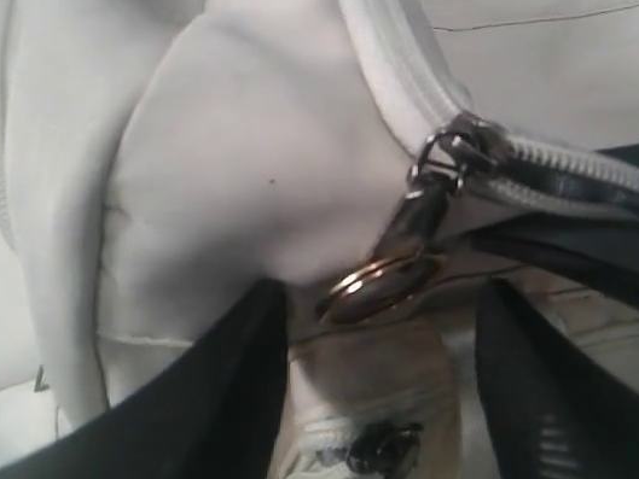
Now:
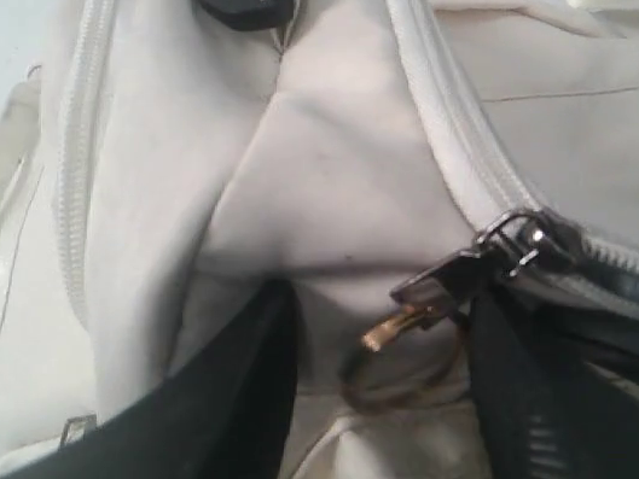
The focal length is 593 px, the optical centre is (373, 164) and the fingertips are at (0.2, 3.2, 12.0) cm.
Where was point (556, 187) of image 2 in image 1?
[520, 110]
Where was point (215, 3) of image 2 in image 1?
out of view
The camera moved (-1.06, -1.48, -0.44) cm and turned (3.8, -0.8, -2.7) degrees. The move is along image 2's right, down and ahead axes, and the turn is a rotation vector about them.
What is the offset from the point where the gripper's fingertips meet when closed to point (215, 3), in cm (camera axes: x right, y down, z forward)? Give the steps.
In image 1: out of view, so can't triangulate
Estimated depth ≈ 15.2 cm
Right of the camera = (x − centre x) × depth ÷ focal length = (215 − 373) × 15.2 ÷ 593 = -4.0 cm
Down from the camera = (y − centre y) × depth ÷ focal length = (3 − 164) × 15.2 ÷ 593 = -4.1 cm
Offset = (right, down, depth) − fingertips = (-4.0, -4.1, 15.2) − (0.2, 3.2, 12.0) = (-4.2, -7.3, 3.2) cm
If I closed now, would that point be between the fingertips? no
